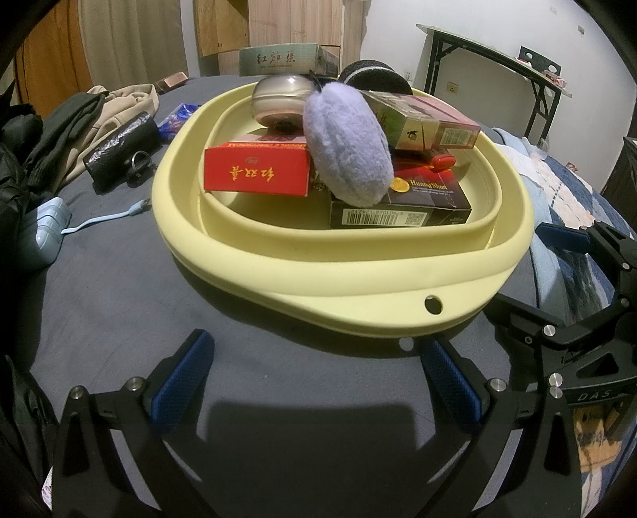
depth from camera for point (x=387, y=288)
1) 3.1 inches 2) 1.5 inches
1)
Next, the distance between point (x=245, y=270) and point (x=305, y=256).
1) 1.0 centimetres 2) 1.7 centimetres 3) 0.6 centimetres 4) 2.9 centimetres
4)
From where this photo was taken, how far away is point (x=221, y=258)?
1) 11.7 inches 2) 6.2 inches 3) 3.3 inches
3)
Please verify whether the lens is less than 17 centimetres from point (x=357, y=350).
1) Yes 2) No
1)
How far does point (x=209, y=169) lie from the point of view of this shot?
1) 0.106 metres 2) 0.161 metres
1)
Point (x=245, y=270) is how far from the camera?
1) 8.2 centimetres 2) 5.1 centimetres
1)
